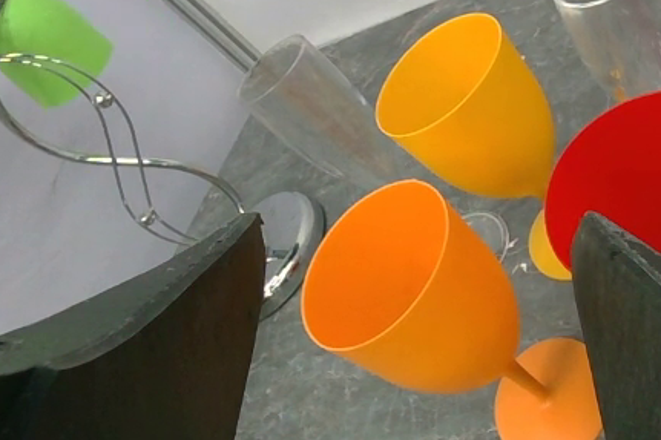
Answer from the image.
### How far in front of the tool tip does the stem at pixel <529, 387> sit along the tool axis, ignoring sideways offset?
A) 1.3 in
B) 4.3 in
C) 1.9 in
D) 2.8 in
C

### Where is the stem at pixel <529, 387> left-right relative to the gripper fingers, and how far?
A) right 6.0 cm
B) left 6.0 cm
A

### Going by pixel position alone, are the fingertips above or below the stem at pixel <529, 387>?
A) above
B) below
A

